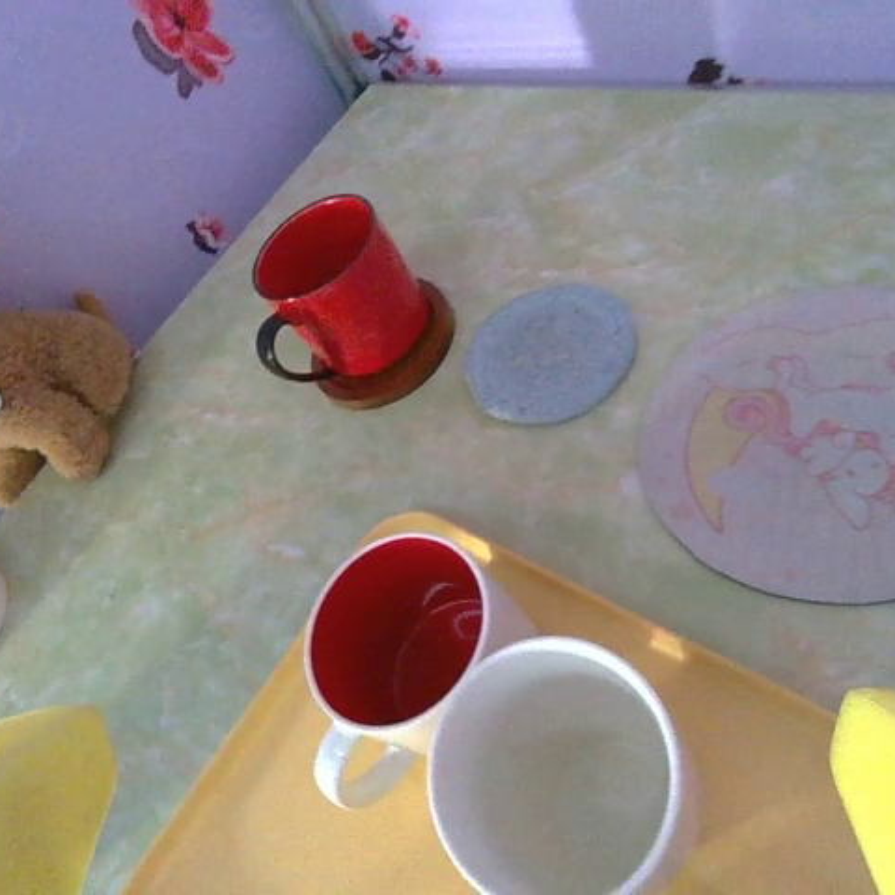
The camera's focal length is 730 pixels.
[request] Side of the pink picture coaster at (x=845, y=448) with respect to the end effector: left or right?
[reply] right
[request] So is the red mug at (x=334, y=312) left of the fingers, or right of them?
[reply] left
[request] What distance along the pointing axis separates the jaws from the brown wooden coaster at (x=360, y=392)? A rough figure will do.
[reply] approximately 386 mm
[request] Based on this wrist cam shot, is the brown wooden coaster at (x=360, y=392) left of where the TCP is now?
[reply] yes
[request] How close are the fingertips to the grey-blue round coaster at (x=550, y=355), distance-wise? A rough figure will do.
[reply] approximately 365 mm
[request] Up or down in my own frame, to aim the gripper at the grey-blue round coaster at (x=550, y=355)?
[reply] down
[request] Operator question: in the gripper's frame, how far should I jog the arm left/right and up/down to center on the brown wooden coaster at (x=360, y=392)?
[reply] left: 67 mm / down: 97 mm
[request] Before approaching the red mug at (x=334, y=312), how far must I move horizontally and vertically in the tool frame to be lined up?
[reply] left: 76 mm / down: 36 mm
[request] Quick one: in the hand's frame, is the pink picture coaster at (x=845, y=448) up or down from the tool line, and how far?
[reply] down: 71 mm
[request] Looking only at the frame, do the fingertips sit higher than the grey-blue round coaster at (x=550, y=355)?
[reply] no
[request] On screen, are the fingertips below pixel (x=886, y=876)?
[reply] no
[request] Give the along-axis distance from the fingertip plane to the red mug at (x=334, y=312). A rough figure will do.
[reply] approximately 362 mm
